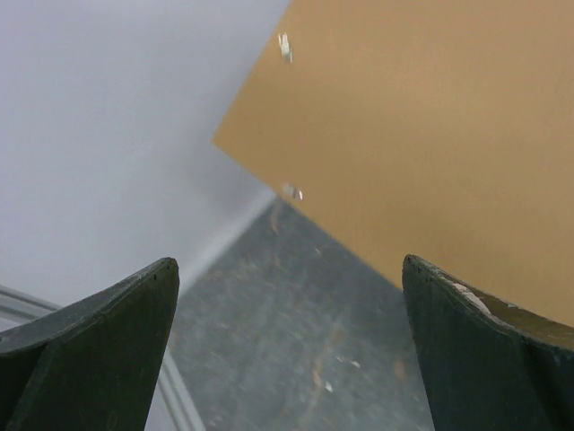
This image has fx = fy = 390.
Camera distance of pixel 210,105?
approximately 60.4 cm
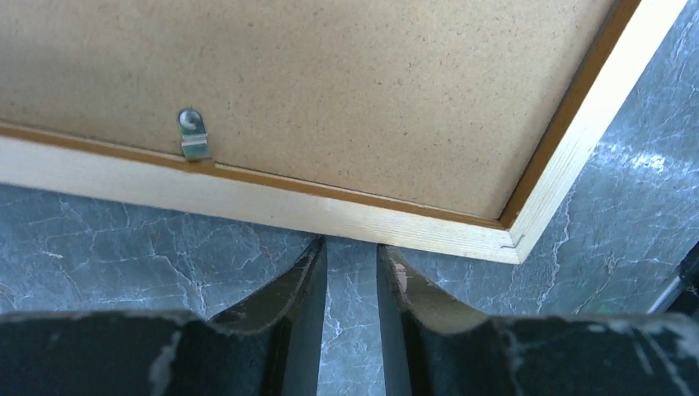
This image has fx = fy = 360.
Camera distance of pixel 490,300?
approximately 18.4 cm
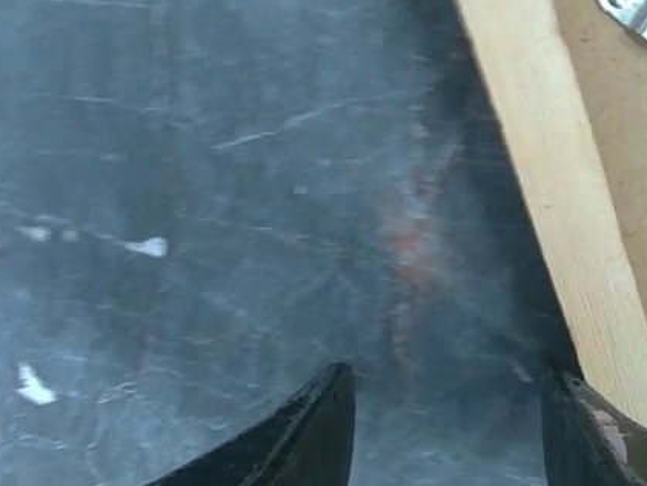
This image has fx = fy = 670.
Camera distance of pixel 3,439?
approximately 17.5 cm
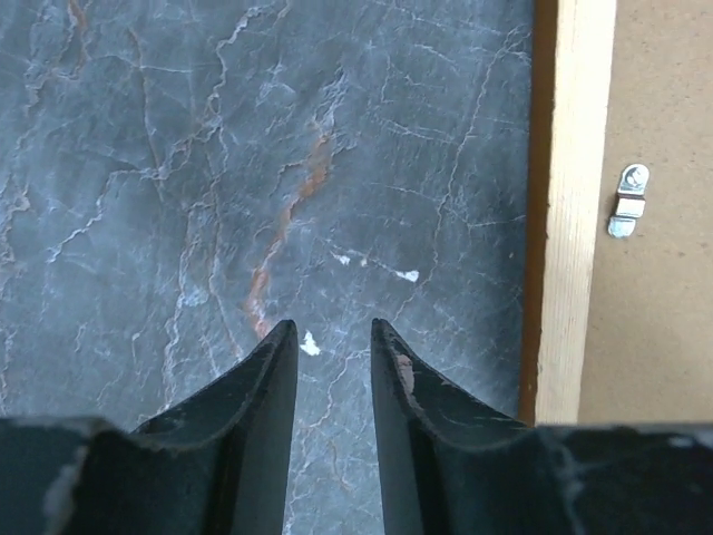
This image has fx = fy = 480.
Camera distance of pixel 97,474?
approximately 3.2 cm
